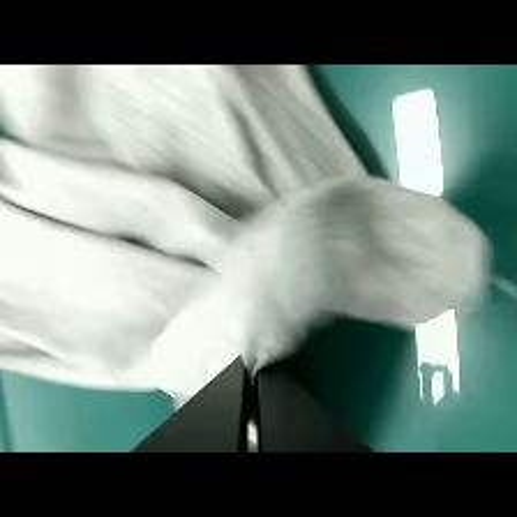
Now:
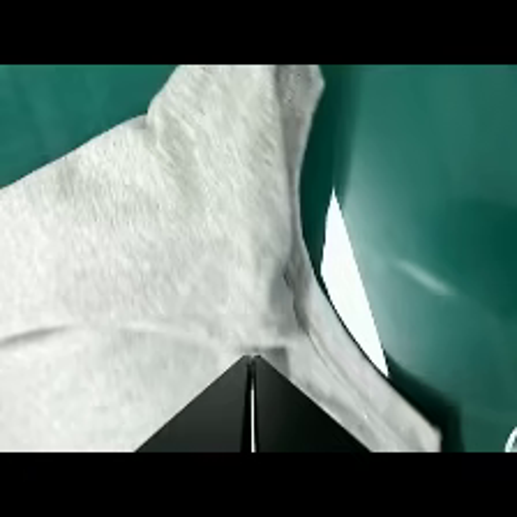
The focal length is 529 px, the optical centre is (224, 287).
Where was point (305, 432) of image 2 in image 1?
on the gripper
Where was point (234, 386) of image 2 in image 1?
on the gripper
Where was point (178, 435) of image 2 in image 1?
on the gripper
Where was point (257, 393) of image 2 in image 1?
on the gripper
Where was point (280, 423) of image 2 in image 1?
on the gripper
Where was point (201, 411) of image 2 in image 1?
on the gripper
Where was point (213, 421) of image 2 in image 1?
on the gripper
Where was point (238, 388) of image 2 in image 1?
on the gripper
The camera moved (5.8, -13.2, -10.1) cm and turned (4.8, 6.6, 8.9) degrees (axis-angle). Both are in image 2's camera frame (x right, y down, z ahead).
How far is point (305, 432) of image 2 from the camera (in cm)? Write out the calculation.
Same point in image 1: it moves with the camera, so can't triangulate
Estimated depth ≈ 11.2 cm
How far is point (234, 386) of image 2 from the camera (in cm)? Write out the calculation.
Same point in image 1: it moves with the camera, so can't triangulate
Estimated depth ≈ 13.8 cm
